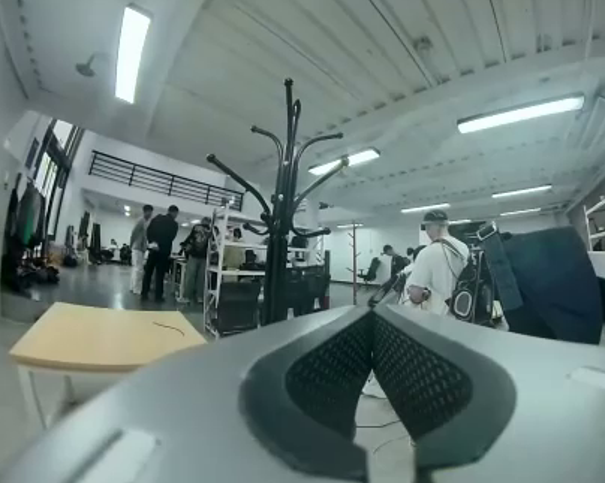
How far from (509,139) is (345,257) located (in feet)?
12.639

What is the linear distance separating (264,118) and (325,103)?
0.785 metres

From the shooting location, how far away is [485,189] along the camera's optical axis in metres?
3.489

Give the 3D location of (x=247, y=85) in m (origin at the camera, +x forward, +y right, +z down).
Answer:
(1.891, -0.602, -1.438)

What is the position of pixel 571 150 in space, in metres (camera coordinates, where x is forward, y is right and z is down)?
(1.613, 3.875, -1.190)

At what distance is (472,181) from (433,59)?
3.095 m

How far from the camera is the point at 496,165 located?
261.0cm

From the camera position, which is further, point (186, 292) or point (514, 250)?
point (186, 292)

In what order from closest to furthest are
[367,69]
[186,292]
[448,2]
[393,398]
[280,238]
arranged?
[393,398] < [280,238] < [448,2] < [367,69] < [186,292]

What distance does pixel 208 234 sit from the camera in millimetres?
3838

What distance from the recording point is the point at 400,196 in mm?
4150

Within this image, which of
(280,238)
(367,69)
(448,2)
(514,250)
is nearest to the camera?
(514,250)

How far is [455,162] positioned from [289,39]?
2922 mm

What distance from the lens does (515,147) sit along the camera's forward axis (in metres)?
2.003

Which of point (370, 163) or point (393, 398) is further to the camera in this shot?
point (370, 163)

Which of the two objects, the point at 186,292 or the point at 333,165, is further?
the point at 186,292

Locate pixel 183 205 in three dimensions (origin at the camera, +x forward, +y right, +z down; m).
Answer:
(5.508, -2.940, -0.782)

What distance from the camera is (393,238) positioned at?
14.405ft

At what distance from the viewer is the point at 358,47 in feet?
4.157

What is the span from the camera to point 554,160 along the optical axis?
2.006 meters

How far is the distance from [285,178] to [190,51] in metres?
1.883

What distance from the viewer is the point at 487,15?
66.3cm

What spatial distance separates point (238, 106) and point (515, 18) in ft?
8.702
